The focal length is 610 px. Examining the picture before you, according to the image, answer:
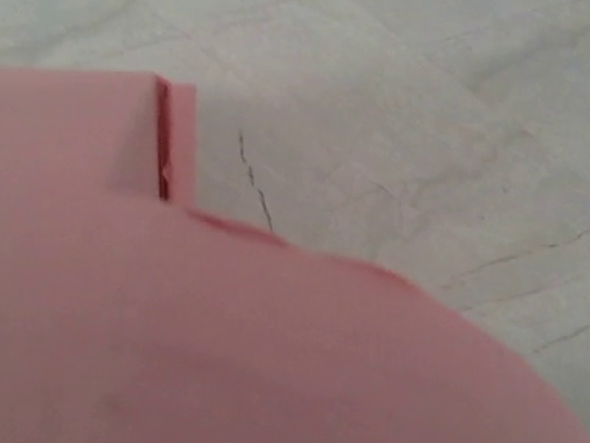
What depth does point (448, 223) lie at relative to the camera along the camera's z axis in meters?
0.180

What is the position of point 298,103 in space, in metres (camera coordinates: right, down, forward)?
(0.001, -0.037, 0.197)

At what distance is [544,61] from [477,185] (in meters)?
0.065

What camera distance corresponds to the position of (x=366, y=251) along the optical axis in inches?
6.72

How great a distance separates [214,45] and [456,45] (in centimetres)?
8.4

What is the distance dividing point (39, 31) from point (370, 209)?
121mm

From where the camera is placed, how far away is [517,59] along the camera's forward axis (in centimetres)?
22.2

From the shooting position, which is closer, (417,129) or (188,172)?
(188,172)

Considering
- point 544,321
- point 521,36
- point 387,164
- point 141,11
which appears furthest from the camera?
point 521,36

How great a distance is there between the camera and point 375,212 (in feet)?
0.585

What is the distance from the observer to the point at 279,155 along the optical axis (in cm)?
18.4

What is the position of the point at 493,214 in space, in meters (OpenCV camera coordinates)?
(0.058, -0.002, 0.184)

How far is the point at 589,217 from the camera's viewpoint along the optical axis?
0.189m

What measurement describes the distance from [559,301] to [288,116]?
0.095m

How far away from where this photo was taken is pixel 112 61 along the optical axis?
0.194m

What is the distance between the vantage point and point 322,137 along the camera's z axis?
0.625 feet

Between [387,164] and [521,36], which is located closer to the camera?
[387,164]
